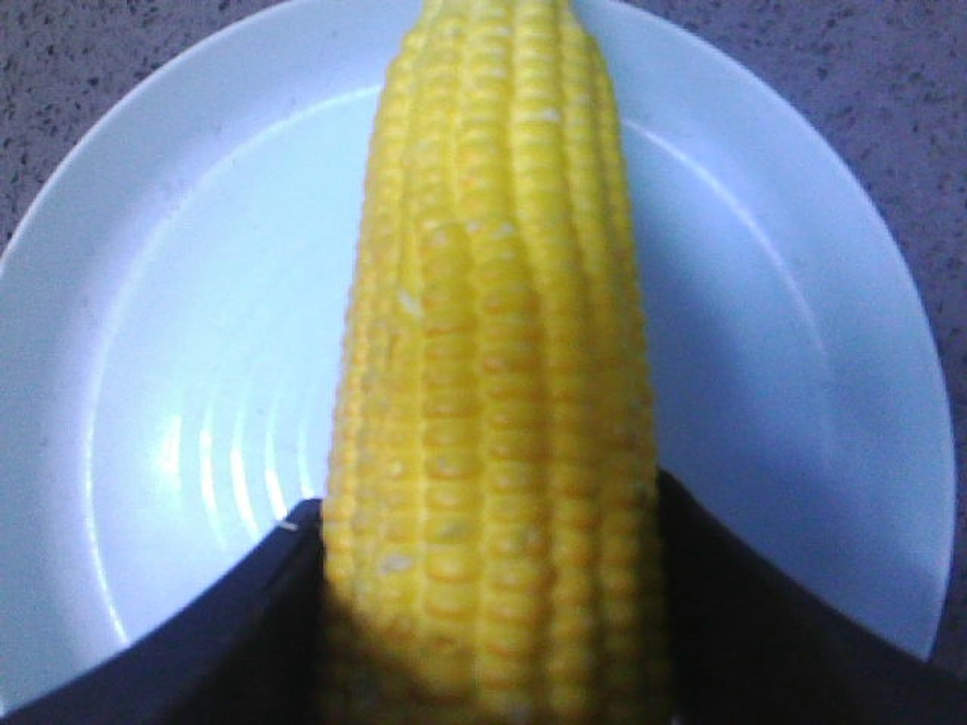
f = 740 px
Q: how far are the fingertips from the plate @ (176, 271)? 94 mm
